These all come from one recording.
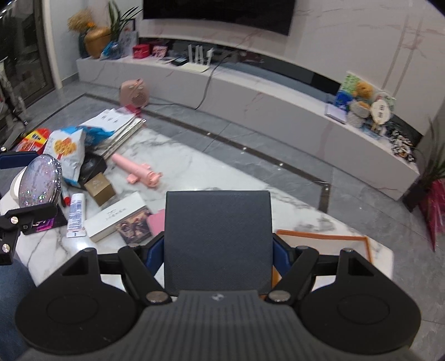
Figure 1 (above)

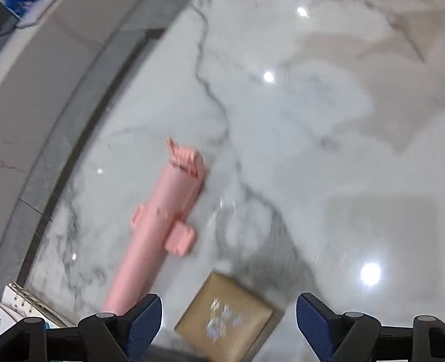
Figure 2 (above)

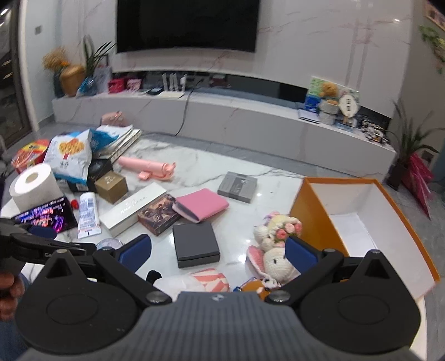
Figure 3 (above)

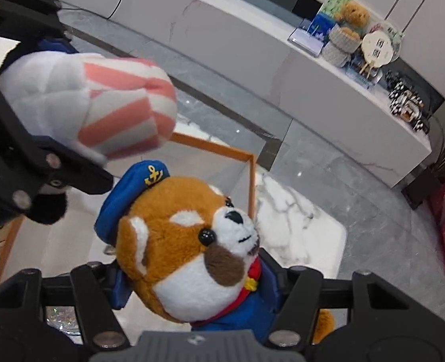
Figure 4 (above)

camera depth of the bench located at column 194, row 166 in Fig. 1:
2 feet.
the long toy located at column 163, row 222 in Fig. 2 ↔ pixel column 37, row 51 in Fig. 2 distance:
4 feet.
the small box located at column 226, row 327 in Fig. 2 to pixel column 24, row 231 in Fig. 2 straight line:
3 feet.
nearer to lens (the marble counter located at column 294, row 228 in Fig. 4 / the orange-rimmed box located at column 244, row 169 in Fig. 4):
The orange-rimmed box.
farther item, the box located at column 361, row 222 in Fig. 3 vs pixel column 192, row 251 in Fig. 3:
The box located at column 361, row 222 in Fig. 3.
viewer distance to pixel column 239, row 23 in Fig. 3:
4 feet.
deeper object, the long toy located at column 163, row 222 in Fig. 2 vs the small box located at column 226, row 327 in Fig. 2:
The long toy.
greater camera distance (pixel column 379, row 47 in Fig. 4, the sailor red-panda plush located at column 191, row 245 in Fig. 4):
Pixel column 379, row 47 in Fig. 4.
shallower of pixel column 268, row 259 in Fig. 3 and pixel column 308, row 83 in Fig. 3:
Pixel column 268, row 259 in Fig. 3.
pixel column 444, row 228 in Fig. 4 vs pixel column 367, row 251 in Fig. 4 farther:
Pixel column 444, row 228 in Fig. 4.
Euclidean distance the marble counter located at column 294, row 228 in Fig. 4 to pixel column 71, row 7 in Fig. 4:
6 feet.
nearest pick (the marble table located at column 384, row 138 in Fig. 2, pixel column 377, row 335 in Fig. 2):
Pixel column 377, row 335 in Fig. 2.
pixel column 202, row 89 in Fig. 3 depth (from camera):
5 feet.
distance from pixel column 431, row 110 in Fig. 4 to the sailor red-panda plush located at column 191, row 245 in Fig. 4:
5 feet.
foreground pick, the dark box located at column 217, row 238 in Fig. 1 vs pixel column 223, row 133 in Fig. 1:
The dark box located at column 217, row 238 in Fig. 1.
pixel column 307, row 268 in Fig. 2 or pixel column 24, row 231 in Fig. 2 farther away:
Pixel column 24, row 231 in Fig. 2.
